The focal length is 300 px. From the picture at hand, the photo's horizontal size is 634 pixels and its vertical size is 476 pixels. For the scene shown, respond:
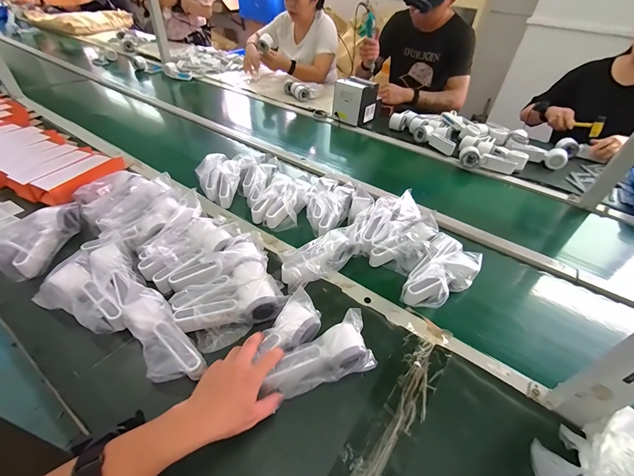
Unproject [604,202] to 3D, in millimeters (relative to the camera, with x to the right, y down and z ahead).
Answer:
(812, -99, 845)

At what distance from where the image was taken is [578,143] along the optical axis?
3.523ft

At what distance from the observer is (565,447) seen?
1.238ft

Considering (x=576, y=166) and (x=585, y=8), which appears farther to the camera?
(x=585, y=8)

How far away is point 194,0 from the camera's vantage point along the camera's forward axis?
1859 millimetres

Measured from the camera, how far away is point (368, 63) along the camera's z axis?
1.259 metres

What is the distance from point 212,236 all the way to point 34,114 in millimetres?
1052

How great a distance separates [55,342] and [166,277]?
0.602 feet

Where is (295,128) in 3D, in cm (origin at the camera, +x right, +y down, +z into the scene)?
(-15.1, -77.2, 210.6)

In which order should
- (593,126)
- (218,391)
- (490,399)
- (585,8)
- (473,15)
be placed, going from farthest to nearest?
(473,15)
(585,8)
(593,126)
(490,399)
(218,391)

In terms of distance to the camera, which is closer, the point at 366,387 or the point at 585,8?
the point at 366,387

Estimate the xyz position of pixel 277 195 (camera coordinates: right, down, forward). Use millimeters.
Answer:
(-96, -102, 724)

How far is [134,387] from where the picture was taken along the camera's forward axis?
0.448 m

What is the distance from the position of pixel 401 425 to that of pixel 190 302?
0.377 m

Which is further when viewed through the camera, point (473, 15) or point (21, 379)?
point (473, 15)

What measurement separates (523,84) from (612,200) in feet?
4.106

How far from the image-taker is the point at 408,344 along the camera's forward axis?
0.510 m

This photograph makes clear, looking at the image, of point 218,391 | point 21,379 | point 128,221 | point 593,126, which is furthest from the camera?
point 21,379

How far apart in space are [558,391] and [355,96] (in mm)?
1047

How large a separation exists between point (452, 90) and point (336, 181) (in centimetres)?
89.7

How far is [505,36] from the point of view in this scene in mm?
2128

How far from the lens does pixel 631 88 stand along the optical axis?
1.109 metres

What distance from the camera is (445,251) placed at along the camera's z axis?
0.609m
